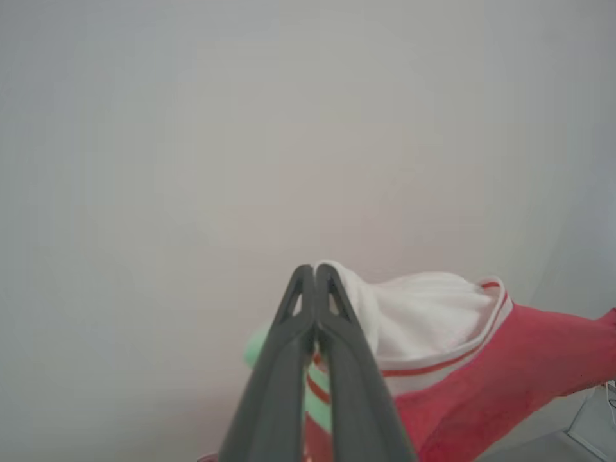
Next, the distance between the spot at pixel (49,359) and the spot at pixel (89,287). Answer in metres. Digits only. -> 0.078
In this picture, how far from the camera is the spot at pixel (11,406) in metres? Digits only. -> 0.275
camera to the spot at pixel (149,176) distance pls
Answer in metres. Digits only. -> 0.326
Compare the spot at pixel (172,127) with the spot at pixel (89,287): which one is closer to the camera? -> spot at pixel (89,287)
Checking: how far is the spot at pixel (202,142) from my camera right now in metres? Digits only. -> 0.341
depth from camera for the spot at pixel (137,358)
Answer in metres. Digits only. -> 0.307
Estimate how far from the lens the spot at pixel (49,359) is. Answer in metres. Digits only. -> 0.277
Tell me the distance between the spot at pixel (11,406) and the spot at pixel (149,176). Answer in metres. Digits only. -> 0.246
